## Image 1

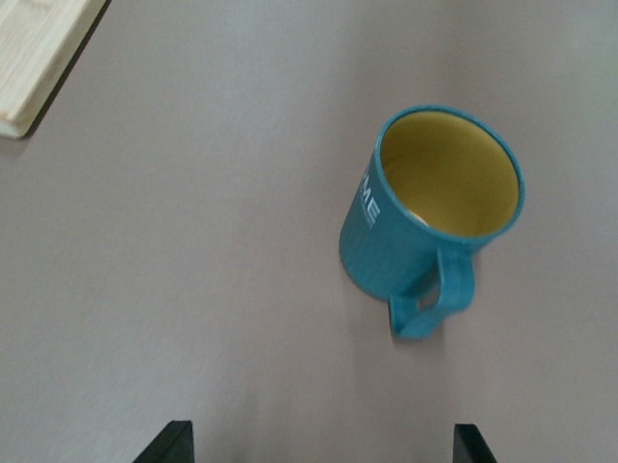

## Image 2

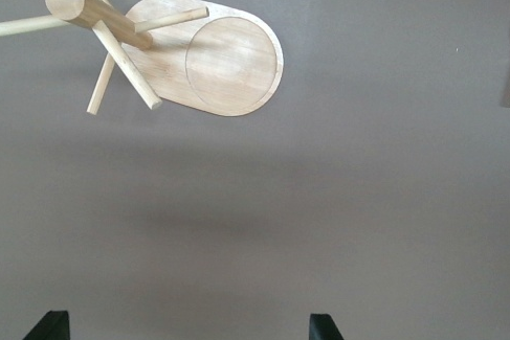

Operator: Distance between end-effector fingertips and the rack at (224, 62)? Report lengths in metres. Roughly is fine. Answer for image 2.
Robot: 0.41 m.
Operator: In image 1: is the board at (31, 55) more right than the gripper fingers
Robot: No.
